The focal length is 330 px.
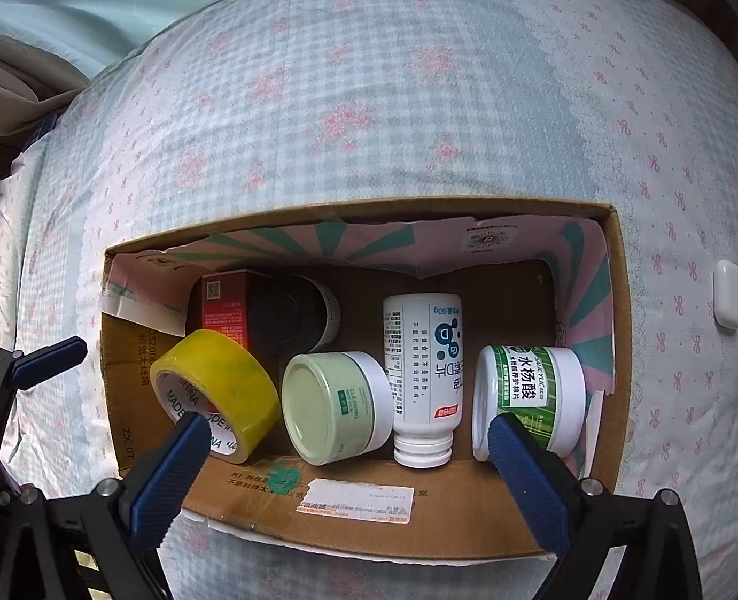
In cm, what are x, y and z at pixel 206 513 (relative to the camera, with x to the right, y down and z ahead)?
(-9.6, 12.6, 14.7)

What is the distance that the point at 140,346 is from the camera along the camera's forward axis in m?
0.208

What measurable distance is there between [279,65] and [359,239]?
0.853 feet

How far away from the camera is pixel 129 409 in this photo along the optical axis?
0.188m

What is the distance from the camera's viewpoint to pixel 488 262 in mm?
209

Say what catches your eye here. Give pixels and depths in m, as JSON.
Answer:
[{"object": "cardboard box", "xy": [620, 331], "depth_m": 0.113}]

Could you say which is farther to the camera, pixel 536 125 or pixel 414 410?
pixel 536 125

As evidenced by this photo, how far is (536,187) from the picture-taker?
211 mm

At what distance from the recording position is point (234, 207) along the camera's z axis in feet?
0.878

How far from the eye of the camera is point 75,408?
318 mm

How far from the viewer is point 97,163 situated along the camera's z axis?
1.150ft

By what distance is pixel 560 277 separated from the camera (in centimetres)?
18.6

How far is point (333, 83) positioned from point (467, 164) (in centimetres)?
15.0

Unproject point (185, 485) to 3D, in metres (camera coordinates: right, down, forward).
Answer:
(-0.059, 0.059, 0.081)

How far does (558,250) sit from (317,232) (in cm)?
14.0

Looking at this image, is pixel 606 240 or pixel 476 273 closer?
pixel 606 240

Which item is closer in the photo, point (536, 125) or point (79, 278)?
point (536, 125)

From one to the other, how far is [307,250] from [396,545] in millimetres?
173
